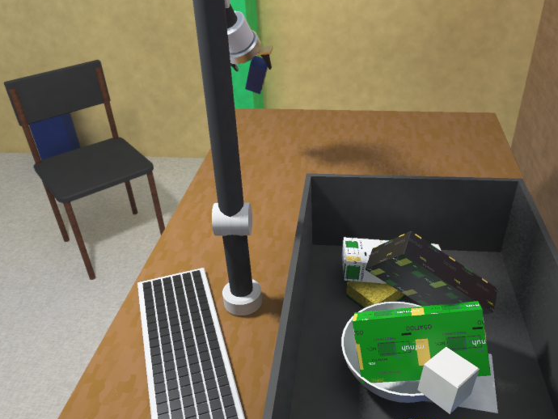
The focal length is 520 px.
| the block at (256, 74) distance to camera (cm) | 115.9 |
| farther target (the box at (418, 339), the spot at pixel (537, 214)) | spot at pixel (537, 214) |
| 3D distance between the block at (256, 74) and the box at (418, 339) (cm) | 70.5 |
| lens-to-cube at (447, 379) distance (cm) | 62.4 |
| the spot at pixel (86, 91) range from camera (cm) | 243.2 |
| distance from camera to the spot at pixel (174, 407) (cm) | 76.1 |
| camera depth of the spot at pixel (235, 296) (cm) | 92.3 |
